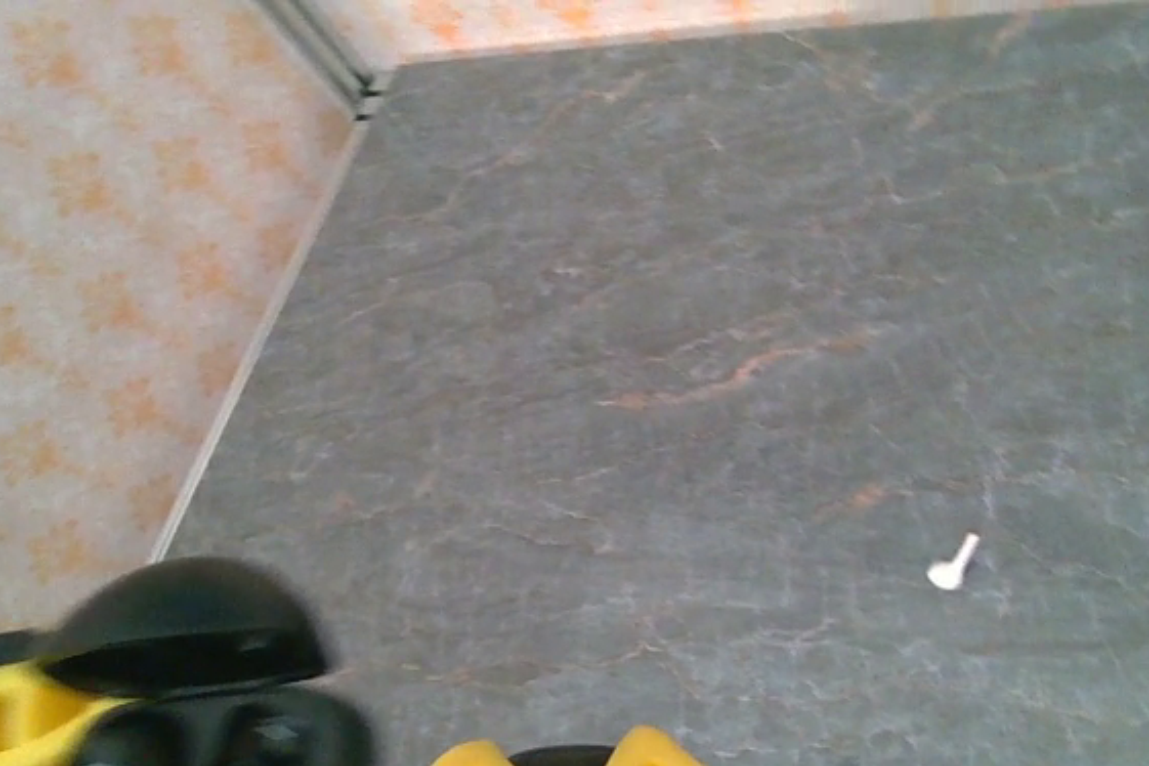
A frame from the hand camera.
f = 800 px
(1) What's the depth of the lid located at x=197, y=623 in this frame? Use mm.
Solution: 115 millimetres
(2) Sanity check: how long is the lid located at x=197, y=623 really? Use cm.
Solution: 4.3 centimetres
